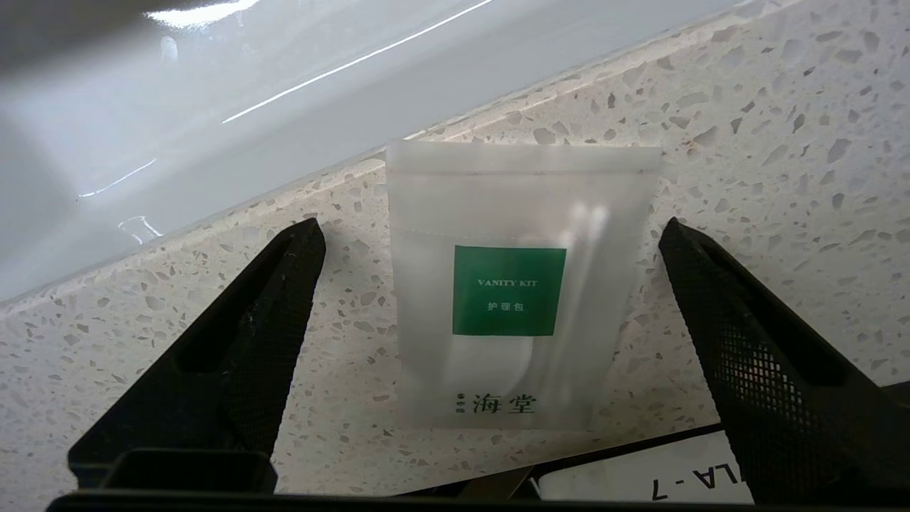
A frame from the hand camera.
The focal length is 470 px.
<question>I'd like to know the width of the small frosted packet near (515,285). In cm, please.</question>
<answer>That'd be about 6.7 cm.</answer>
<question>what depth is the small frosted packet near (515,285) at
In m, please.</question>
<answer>The camera is 0.132 m from the small frosted packet near (515,285).</answer>
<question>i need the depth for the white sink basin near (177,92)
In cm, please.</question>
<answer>The white sink basin near (177,92) sits about 24.0 cm away.</answer>
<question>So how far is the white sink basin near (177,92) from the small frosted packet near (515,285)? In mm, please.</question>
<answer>My estimate is 216 mm.</answer>
